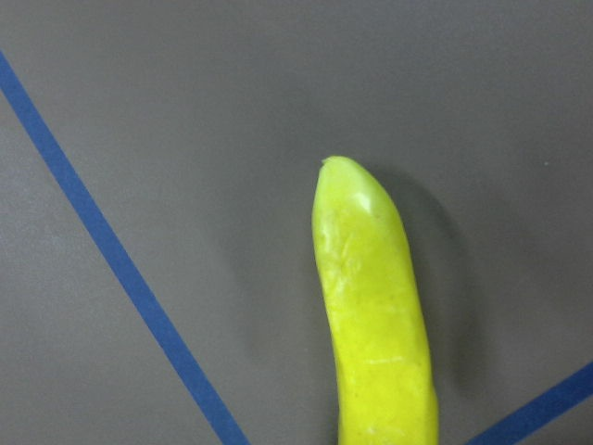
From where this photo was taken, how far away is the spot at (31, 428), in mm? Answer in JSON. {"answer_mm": 196}
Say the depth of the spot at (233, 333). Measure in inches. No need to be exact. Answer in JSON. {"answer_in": 7}
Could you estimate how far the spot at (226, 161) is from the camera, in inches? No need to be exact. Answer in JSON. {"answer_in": 7}
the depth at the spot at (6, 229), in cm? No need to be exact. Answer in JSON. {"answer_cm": 20}
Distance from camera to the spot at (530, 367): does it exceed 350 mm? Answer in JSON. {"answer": false}
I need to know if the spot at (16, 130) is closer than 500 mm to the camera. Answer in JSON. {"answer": true}
